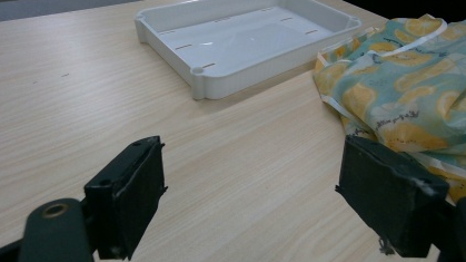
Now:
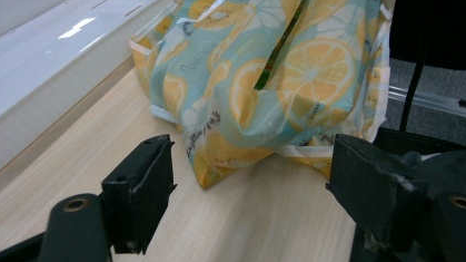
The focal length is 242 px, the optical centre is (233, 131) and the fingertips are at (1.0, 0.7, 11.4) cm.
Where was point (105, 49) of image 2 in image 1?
[299, 52]
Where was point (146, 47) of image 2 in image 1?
[325, 60]
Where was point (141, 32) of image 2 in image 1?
[325, 50]
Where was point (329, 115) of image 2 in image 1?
out of view
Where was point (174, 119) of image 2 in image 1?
[344, 112]
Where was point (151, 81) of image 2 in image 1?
[338, 84]
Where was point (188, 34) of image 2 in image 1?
[377, 62]
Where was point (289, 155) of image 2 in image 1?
[433, 166]
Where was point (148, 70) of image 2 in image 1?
[331, 76]
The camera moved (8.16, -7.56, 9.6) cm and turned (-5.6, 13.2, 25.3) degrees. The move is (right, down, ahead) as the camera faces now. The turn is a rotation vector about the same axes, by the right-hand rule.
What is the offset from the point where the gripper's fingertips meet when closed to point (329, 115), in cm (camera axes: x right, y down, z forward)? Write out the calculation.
In image 1: out of view, so can't triangulate
Depth by eye ≈ 13.3 cm
Right of the camera = (x − centre x) × depth ÷ focal length = (329 − 233) × 13.3 ÷ 242 = 5.3 cm
Down from the camera = (y − centre y) × depth ÷ focal length = (115 − 131) × 13.3 ÷ 242 = -0.9 cm
From the fingertips = (right, down, depth) − fingertips = (5.3, -0.9, 13.3) − (1.0, 0.7, 11.4) = (4.3, -1.6, 1.9) cm
Would the fingertips close on that exact spot? no
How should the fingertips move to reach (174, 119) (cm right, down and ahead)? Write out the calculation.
In image 1: (344, 112)
Lens distortion: small
With the camera's turn undone = (344, 112) rotated by (5.6, -13.2, -25.3) degrees = (263, 59)
Parallax in x = 263 − 174 = 89 px
Pixels from centre = 263 − 233 = 30 px
Depth = (focal length × move right − pixels from centre × move ahead) ÷ parallax = (242 × 8.16 − 30 × 9.6) ÷ 89 = (1974.72 − 288) ÷ 89 = 1686.72 ÷ 89 = 19.0 cm
Right of the camera = (x − centre x) × depth ÷ focal length = (174 − 233) × 19.0 ÷ 242 = -4.6 cm
Down from the camera = (y − centre y) × depth ÷ focal length = (119 − 131) × 19.0 ÷ 242 = -0.9 cm
From the fingertips = (right, down, depth) − fingertips = (-4.6, -0.9, 19.0) − (1.0, 0.7, 11.4) = (-5.6, -1.6, 7.6) cm
Would the fingertips close on that exact spot? no
